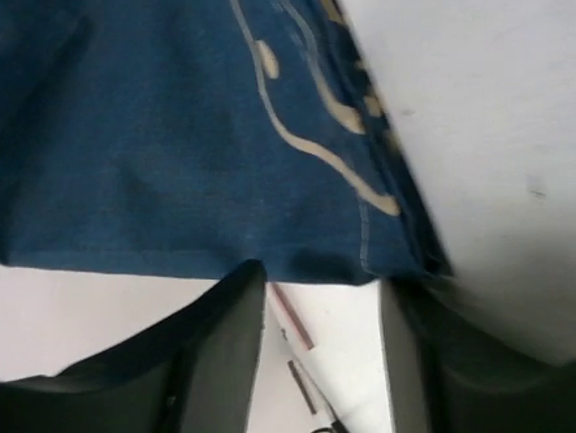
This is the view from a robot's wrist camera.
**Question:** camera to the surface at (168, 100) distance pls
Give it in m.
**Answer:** approx. 0.180 m

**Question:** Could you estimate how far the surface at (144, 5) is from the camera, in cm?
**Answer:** approx. 17.8 cm

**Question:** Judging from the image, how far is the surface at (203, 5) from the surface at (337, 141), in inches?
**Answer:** approx. 2.5 in

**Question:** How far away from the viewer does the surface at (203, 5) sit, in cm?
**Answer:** approx. 15.2 cm

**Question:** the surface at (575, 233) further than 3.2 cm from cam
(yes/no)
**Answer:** yes

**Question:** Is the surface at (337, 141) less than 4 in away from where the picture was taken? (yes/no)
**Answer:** no

